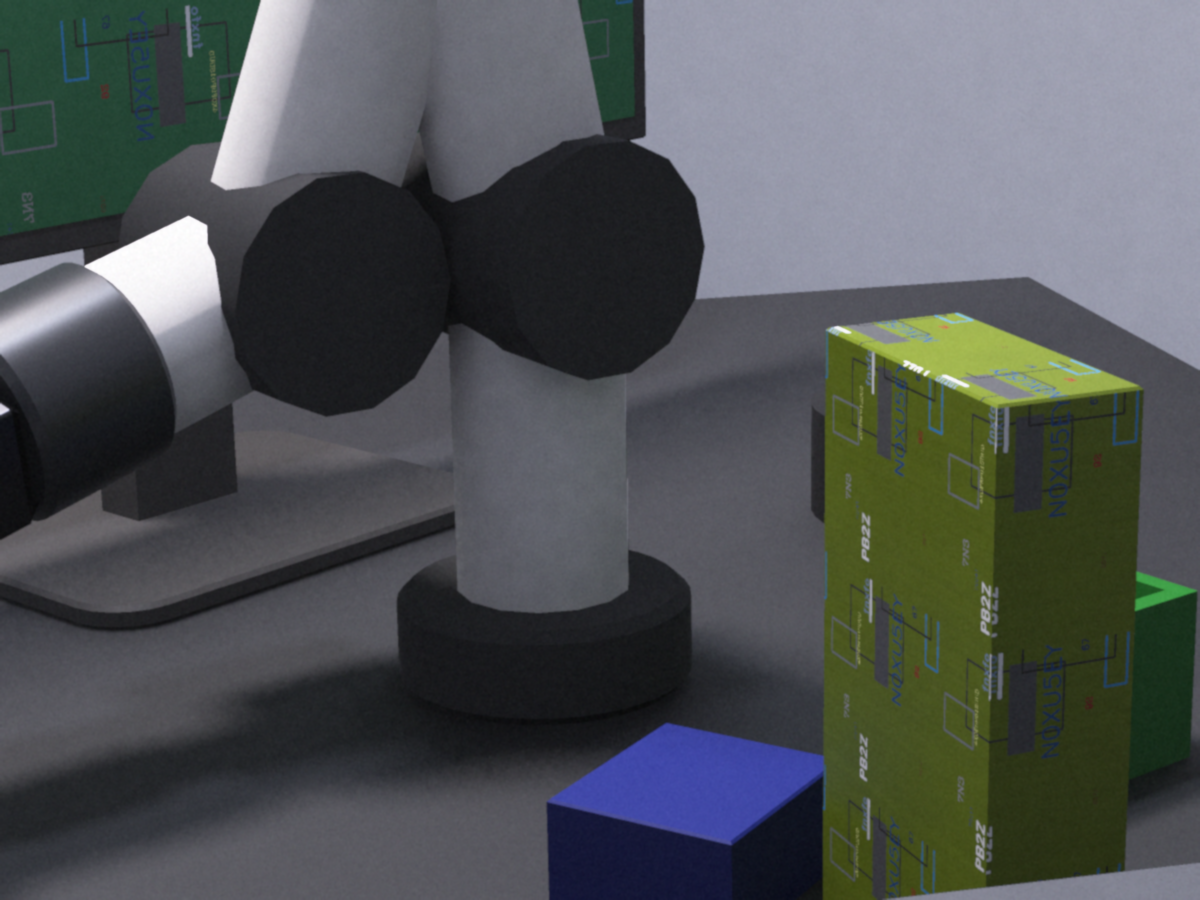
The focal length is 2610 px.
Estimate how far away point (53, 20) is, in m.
1.023
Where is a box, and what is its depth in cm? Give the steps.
Location: (689, 822)
Endpoints: (547, 811), (822, 811)
Size in pixels = 822 - 547 = 275 px
Actual size ≈ 8.2 cm
Depth = focal length * actual size / size in pixels = 2610 * 8.2 / 275 = 77.8 cm
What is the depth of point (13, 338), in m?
0.803
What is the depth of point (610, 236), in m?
0.874
